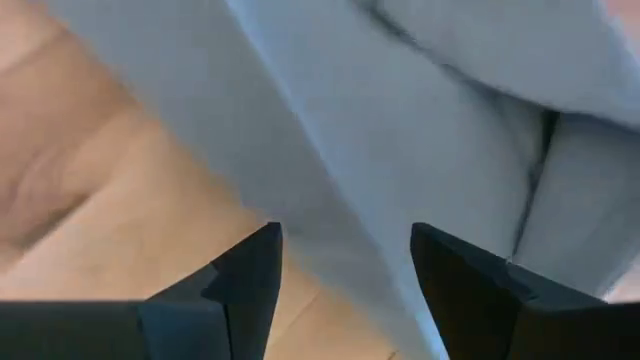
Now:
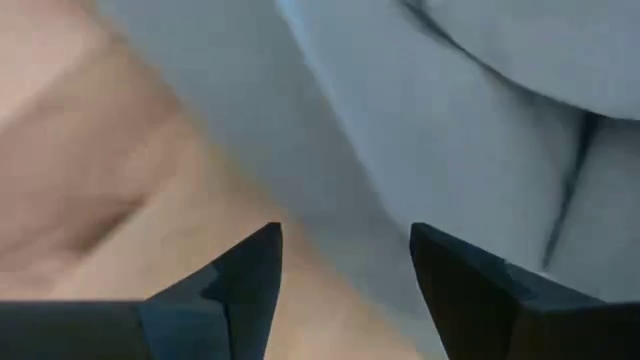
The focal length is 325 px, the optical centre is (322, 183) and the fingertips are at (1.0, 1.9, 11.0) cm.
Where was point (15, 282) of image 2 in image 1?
out of view
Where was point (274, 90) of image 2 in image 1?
[232, 88]
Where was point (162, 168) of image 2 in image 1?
[113, 160]
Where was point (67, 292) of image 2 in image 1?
[7, 286]
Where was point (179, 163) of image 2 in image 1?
[132, 155]
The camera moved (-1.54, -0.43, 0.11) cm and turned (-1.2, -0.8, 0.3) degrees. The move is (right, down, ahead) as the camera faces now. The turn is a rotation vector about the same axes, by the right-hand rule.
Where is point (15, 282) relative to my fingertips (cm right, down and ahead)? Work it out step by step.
Same point in image 1: out of view, so can't triangulate
Depth by eye ~ 9.5 cm
Right of the camera = (x - centre x) * depth / focal length = (15 - 322) * 9.5 / 325 = -9.0 cm
Down from the camera = (y - centre y) * depth / focal length = (282 - 183) * 9.5 / 325 = 2.9 cm
From the fingertips = (right, down, depth) - fingertips = (-9.0, 2.9, 9.5) - (1.0, 1.9, 11.0) = (-10.0, 1.0, -1.5) cm
Is that point where the fingertips would close? no
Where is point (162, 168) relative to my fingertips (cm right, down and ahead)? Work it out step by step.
Same point in image 1: (113, 160)
Lens distortion: small
With the camera's turn undone = (113, 160) rotated by (1.2, 0.8, -0.3) degrees = (119, 154)
Shift in x = 119 - 162 = -43 px
Pixels from centre = 119 - 322 = -203 px
Depth = (focal length * move right - pixels from centre * move ahead) / shift = (325 * (-1.54) - (-203) * 0.11) / (-43) = (-500.5 - (-22.33)) / (-43) = -478.17 / (-43) = 11.1 cm
Right of the camera = (x - centre x) * depth / focal length = (162 - 322) * 11.1 / 325 = -5.5 cm
Down from the camera = (y - centre y) * depth / focal length = (168 - 183) * 11.1 / 325 = -0.5 cm
From the fingertips = (right, down, depth) - fingertips = (-5.5, -0.5, 11.1) - (1.0, 1.9, 11.0) = (-6.5, -2.4, 0.1) cm
Is that point where the fingertips would close? no
